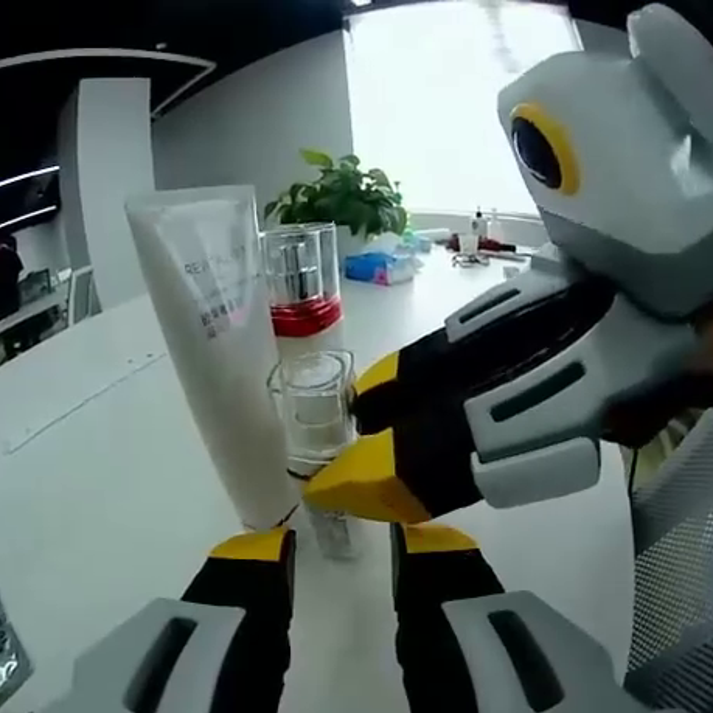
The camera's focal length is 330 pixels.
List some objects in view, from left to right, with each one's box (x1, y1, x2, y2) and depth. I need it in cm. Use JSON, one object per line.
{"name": "white squeeze tube", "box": [126, 186, 298, 530], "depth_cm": 9.7}
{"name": "clear jar with red band", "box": [263, 224, 343, 359], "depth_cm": 14.6}
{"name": "green potted plant", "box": [264, 149, 409, 256], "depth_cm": 77.4}
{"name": "blue tissue pack", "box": [345, 252, 418, 286], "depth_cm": 70.5}
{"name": "small white bottle", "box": [471, 207, 489, 239], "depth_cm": 123.2}

